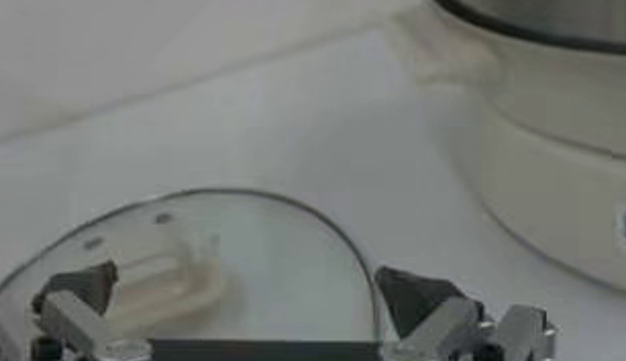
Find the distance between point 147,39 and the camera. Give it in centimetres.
About 65.9 cm from the camera.
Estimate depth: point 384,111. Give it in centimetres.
I'd say 57.0 cm.
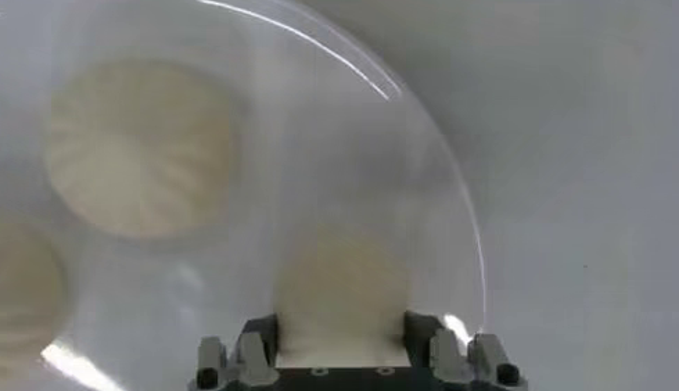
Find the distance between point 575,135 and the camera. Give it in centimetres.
About 27.7 cm from the camera.
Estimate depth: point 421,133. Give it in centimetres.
I'd say 22.8 cm.
